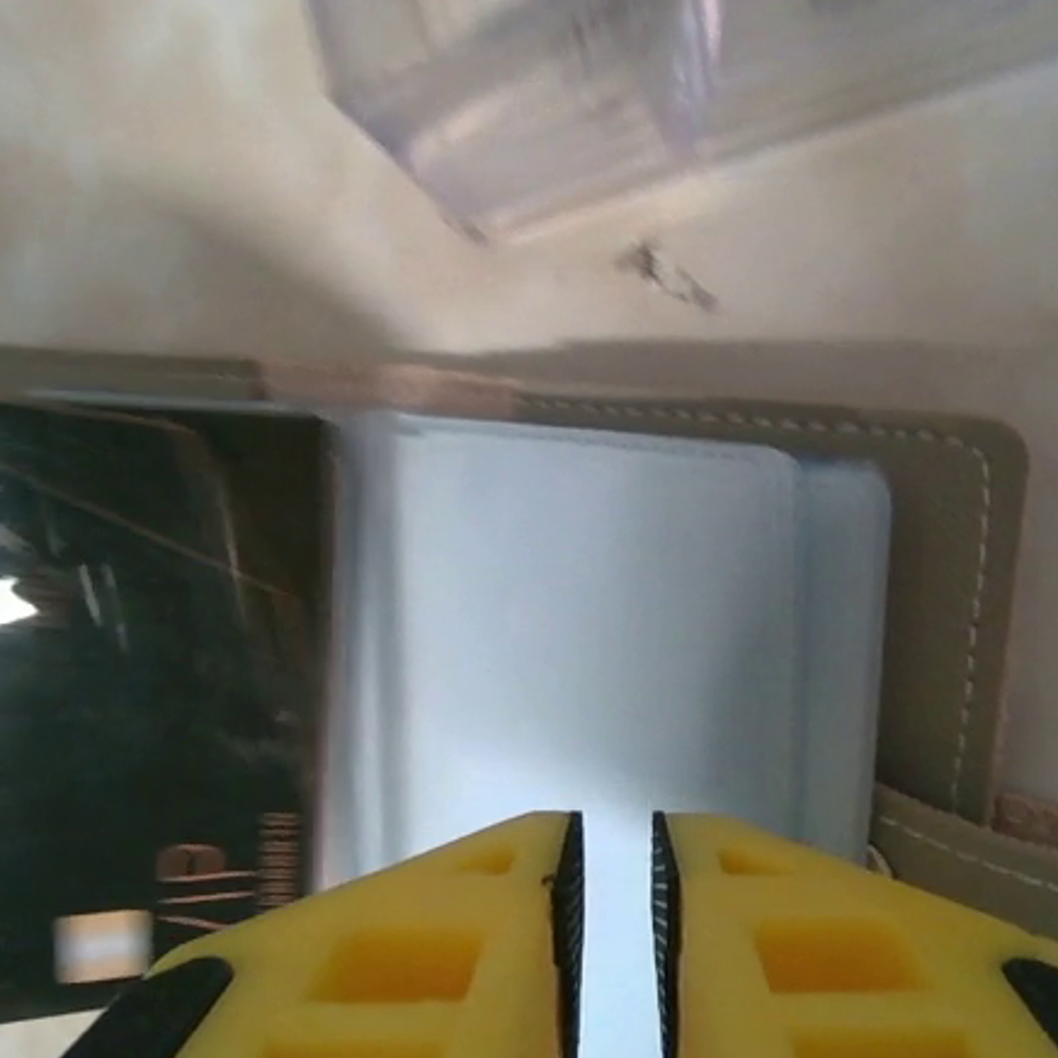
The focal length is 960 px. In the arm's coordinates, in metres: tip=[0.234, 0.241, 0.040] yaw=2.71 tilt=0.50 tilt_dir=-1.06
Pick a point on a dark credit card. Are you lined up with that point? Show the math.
Dark credit card: pixel (69, 683)
Going straight down, the gripper lands at: (683, 780)
Offset right in the image ≈ -0.072 m
Offset up in the image ≈ 0.009 m
Image right, in the arm's axes = (cos(yaw), sin(yaw)) = (cos(2.71), sin(2.71)) = (-0.908, 0.418)
Image up, in the arm's axes = (-sin(yaw), cos(yaw)) = (-0.418, -0.908)
Move = offset right * image right + offset up * image up = -0.072 * (-0.908, 0.418) + 0.009 * (-0.418, -0.908) = (0.062, -0.038) m
New position = tip + move = (0.234, 0.241) + (0.062, -0.038) = (0.296, 0.203) m
Length of the move = sqrt(0.062^2 + (-0.038)^2) = 0.073 m
Lined up (within 0.02 m)? 0.073 >= 0.02, so no
